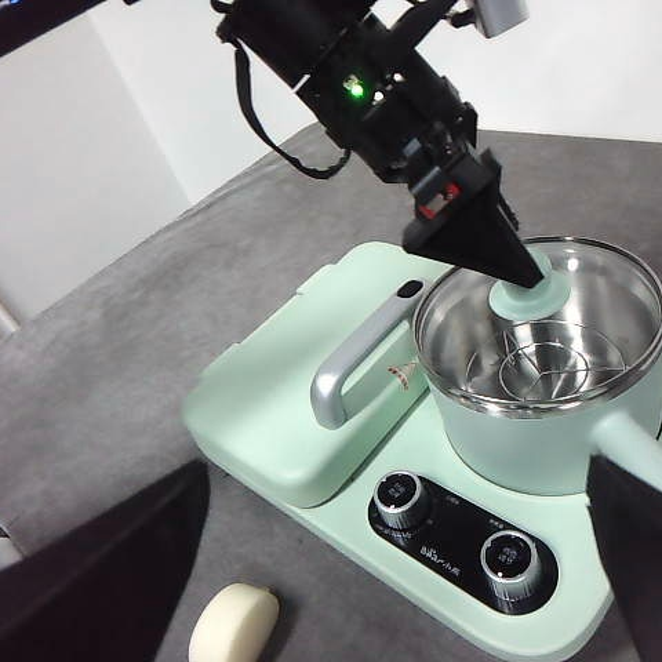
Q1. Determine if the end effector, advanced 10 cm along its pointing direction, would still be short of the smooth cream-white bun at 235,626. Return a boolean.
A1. true

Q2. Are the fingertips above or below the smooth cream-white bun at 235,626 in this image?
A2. above

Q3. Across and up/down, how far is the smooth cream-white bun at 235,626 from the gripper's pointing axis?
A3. left by 4.1 in, down by 10.0 in

